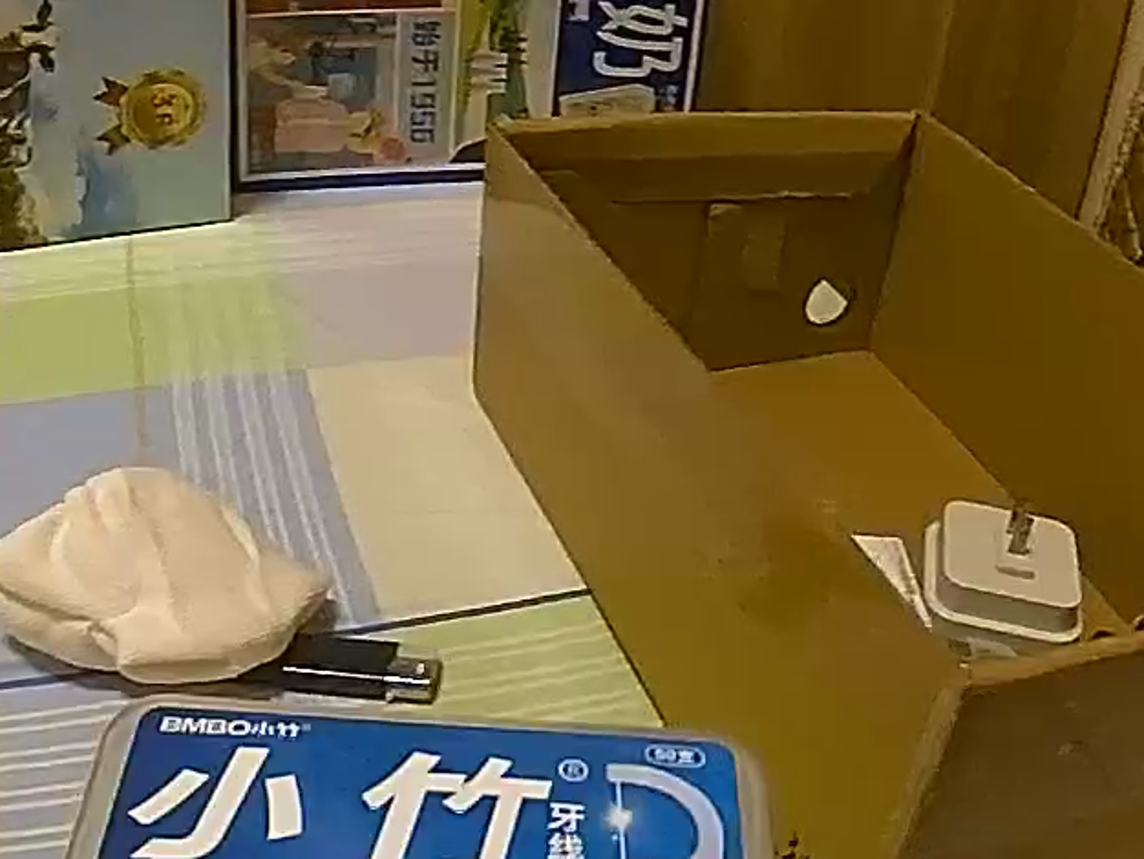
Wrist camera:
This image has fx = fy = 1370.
Q: Relative to the cloth at (143, 576), is steering to the right a move away from or toward it?
A: away from
Q: If the robot was trying to centre the cloth at (143, 576), did its aim overshoot to the right?
A: yes
